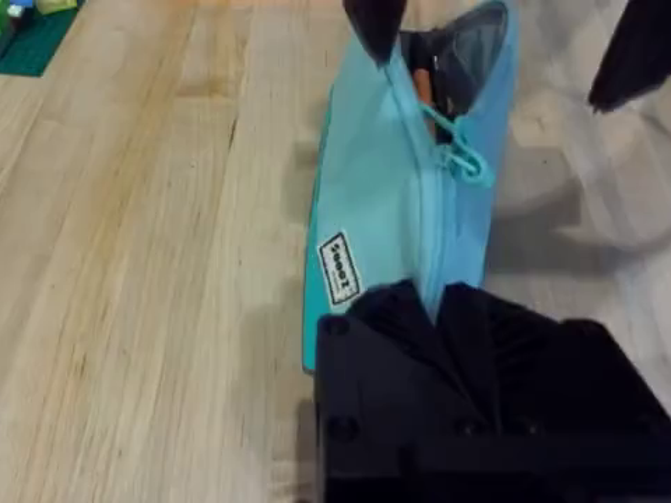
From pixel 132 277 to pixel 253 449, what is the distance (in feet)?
0.39

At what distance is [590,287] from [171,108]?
0.29m

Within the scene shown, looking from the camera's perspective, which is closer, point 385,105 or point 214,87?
point 385,105

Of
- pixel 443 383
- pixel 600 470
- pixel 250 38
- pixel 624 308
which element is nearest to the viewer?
pixel 600 470

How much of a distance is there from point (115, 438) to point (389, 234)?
16.1 cm

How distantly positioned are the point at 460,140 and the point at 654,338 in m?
0.16

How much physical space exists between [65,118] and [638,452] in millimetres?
369

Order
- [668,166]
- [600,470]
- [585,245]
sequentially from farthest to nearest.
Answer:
1. [668,166]
2. [585,245]
3. [600,470]

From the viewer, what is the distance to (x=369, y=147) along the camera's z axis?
229mm

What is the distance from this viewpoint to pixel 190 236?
0.30 m

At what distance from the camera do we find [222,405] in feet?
0.81

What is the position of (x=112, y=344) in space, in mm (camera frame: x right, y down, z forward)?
(-117, 49, 260)

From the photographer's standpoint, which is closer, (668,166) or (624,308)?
(624,308)

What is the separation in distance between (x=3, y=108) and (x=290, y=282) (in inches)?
9.67

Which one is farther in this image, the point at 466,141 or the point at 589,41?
the point at 589,41

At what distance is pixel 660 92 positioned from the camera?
38.2 centimetres

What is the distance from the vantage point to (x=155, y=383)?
0.25 m

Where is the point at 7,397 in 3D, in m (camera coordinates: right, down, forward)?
(-0.162, 0.072, 0.243)

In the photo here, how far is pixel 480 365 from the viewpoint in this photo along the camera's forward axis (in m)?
0.14

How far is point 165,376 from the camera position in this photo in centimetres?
25.3

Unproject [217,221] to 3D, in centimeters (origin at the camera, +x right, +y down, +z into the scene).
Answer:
(-7.1, -1.8, 30.4)

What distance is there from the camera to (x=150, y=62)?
1.233 feet

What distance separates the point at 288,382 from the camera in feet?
0.84
